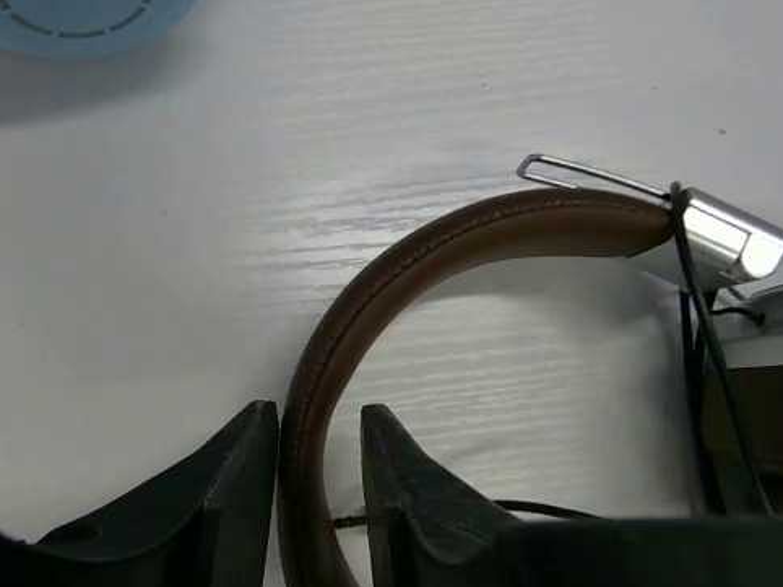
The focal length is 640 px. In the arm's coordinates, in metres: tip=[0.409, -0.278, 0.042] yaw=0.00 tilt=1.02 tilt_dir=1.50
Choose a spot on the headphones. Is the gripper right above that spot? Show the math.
Headphones: pixel (46, 2)
Where the gripper would land: (316, 414)
Offset right in the image ≈ -0.060 m
Offset up in the image ≈ 0.088 m
Image right, in the arm's axes = (cos(yaw), sin(yaw)) = (cos(0.00), sin(0.00)) = (1.000, 0.000)
Image up, in the arm's axes = (-sin(yaw), cos(yaw)) = (0.000, 1.000)
Move = offset right * image right + offset up * image up = -0.060 * (1.000, 0.000) + 0.088 * (0.000, 1.000) = (-0.060, 0.088) m
New position = tip + move = (0.409, -0.278) + (-0.060, 0.088) = (0.349, -0.190) m
Length of the move = sqrt((-0.060)^2 + 0.088^2) = 0.107 m
Lined up (within 0.02 m)? 0.107 >= 0.02, so no
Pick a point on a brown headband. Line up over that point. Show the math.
Brown headband: pixel (533, 223)
Where the gripper would land: (316, 414)
Offset right in the image ≈ 0.051 m
Offset up in the image ≈ 0.045 m
Image right, in the arm's axes = (cos(yaw), sin(yaw)) = (cos(0.00), sin(0.00)) = (1.000, 0.000)
Image up, in the arm's axes = (-sin(yaw), cos(yaw)) = (0.000, 1.000)
Move = offset right * image right + offset up * image up = 0.051 * (1.000, 0.000) + 0.045 * (0.000, 1.000) = (0.051, 0.045) m
New position = tip + move = (0.409, -0.278) + (0.051, 0.045) = (0.460, -0.233) m
Length of the move = sqrt(0.051^2 + 0.045^2) = 0.068 m
Lined up already (within 0.02 m)? 0.068 >= 0.02, so no
